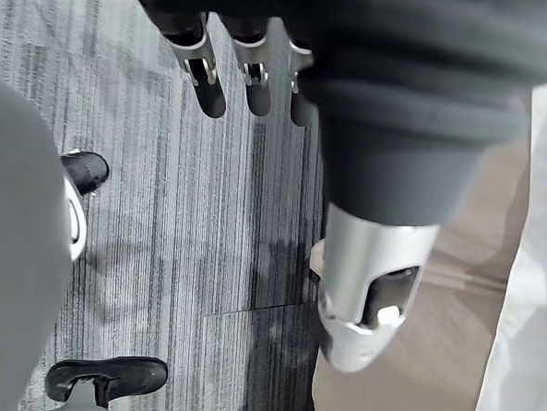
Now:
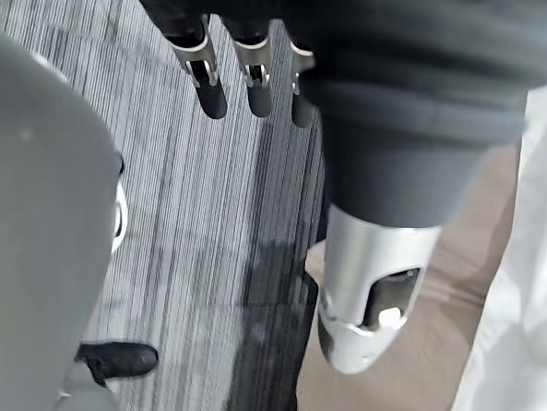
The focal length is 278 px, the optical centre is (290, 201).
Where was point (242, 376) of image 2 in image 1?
[256, 381]
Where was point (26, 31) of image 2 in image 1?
[1, 50]
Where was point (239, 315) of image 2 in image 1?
[247, 319]
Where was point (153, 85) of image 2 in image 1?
[138, 94]
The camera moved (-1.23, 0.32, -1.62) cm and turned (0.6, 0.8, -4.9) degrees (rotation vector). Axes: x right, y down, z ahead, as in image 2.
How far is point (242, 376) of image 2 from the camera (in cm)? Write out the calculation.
Match in image 1: (256, 381)
Lens distortion: small
Without the rotation = (256, 381) rotated by (-0.6, -0.8, 4.9) degrees = (236, 382)
Shift in x = 236 - 242 = -6 px, too small to triangulate
Depth by eye ~ 72.4 cm
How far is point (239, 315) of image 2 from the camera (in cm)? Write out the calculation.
Match in image 1: (247, 319)
Lens distortion: small
Without the rotation = (247, 319) rotated by (-0.6, -0.8, 4.9) degrees = (233, 318)
Shift in x = 233 - 239 = -6 px, too small to triangulate
Depth by eye ~ 69.0 cm
